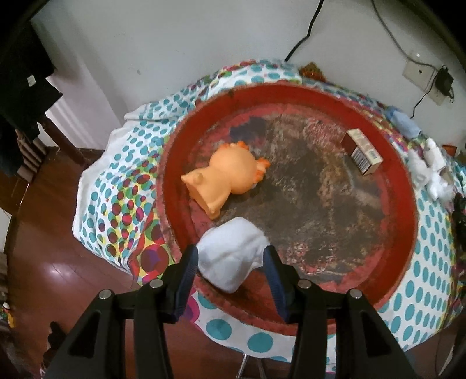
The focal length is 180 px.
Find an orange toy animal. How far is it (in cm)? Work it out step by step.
Position in the image: (233, 170)
Opposite edges: (211, 157), (242, 193)
Span in the image = √((242 - 211)² + (193 - 157)²) = 48 px
Real span ≈ 4.7 cm
Distance from the camera = focal length · real span / span in the image = 180 · 4.7 / 48 = 17.6 cm
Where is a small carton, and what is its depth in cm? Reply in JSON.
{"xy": [355, 142], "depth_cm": 19.0}
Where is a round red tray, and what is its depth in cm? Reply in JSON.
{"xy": [343, 226], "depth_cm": 17.2}
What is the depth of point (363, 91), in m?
0.287
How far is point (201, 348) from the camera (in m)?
0.627
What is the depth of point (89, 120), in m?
0.680
